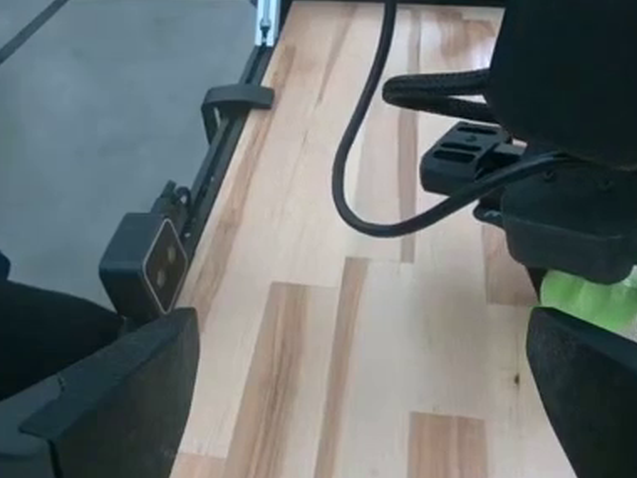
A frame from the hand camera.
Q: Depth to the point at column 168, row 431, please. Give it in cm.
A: Maybe 8.9 centimeters.
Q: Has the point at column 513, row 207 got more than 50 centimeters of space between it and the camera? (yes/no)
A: No.
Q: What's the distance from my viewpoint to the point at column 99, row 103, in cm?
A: It's roughly 192.5 centimeters from the lens.
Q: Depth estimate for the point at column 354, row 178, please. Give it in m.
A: I'd say 0.400 meters.
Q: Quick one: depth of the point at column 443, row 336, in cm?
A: 30.7 centimeters or so.
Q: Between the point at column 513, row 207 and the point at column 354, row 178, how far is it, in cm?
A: I'd say 19.4 centimeters.
